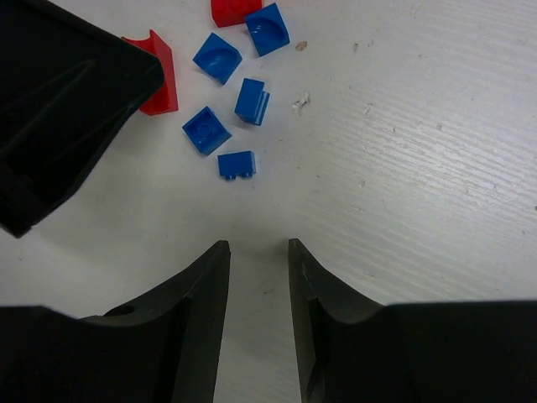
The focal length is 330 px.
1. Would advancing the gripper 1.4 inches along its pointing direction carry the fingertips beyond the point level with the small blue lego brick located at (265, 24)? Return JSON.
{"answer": false}
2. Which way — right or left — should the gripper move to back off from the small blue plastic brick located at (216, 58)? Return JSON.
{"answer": "right"}
